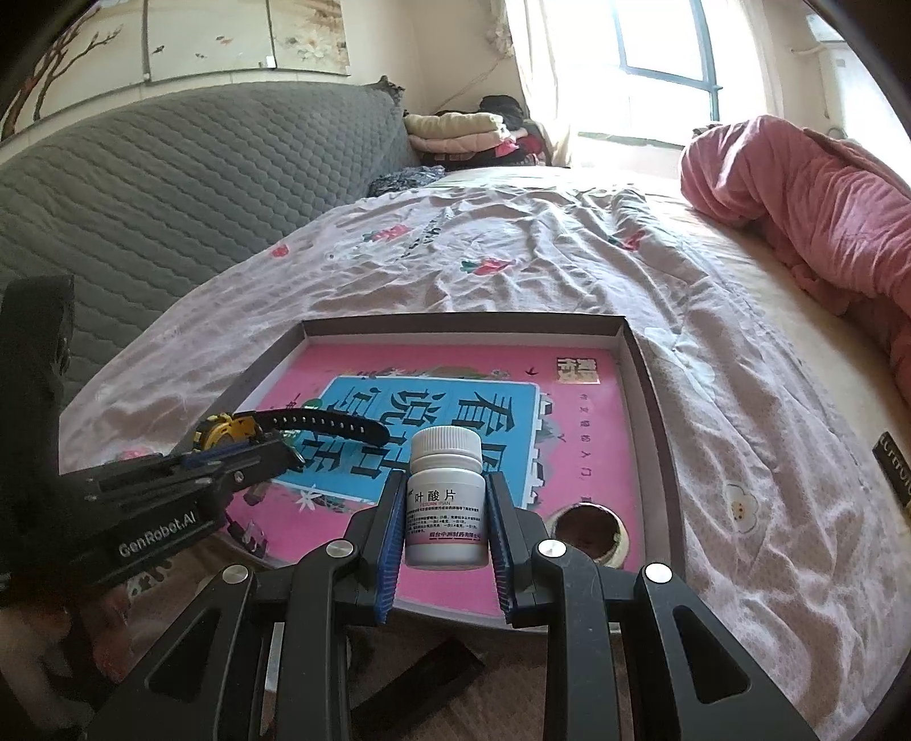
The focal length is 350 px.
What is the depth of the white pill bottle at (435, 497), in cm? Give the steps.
Real size: about 2.5 cm
Endpoints: (406, 497), (484, 497)
Size in the image = 484 - 406 = 78 px
Distance = focal length * real size / size in the image = 350 * 2.5 / 78 = 11.2 cm
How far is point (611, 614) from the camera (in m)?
0.063
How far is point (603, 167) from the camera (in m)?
2.078
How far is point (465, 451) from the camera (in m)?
0.115
